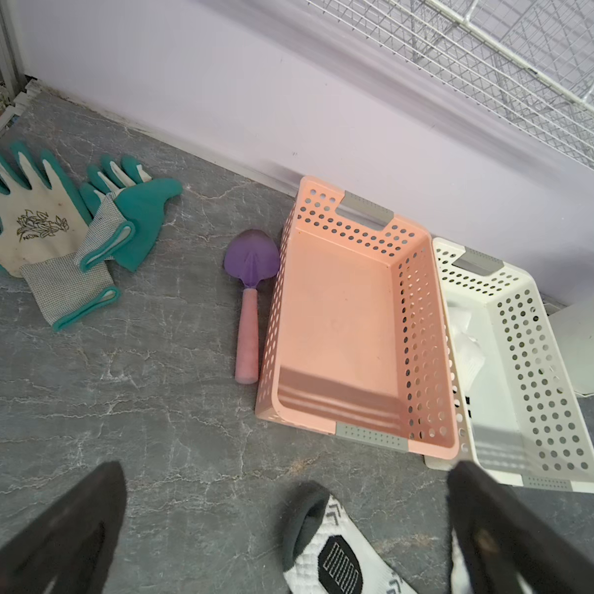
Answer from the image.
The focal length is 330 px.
### How much lateral travel brings the tool tip in line with the pink basket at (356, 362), in mm? Leave out the unit. Positive means right.
+102

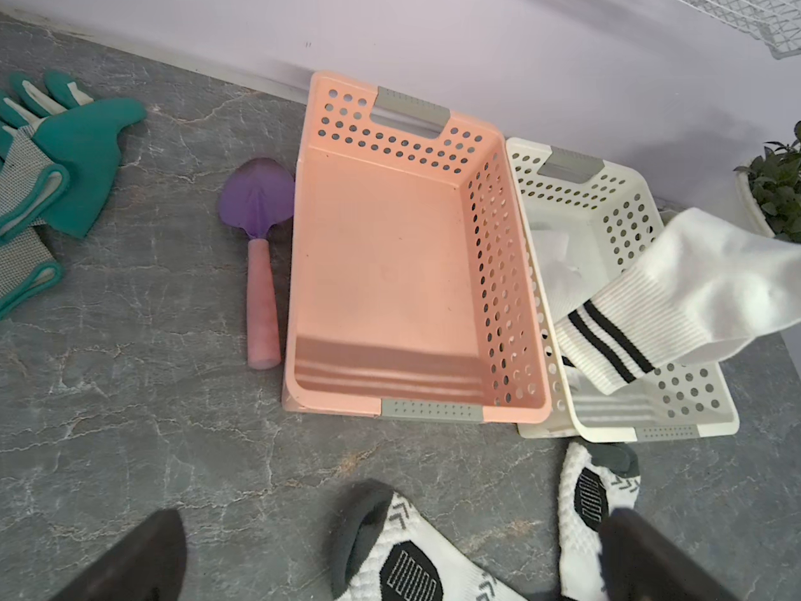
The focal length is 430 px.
### How much lateral travel brings the tool tip in line with the pink handle, in mm? Leave out the unit. Count right as positive.
-100

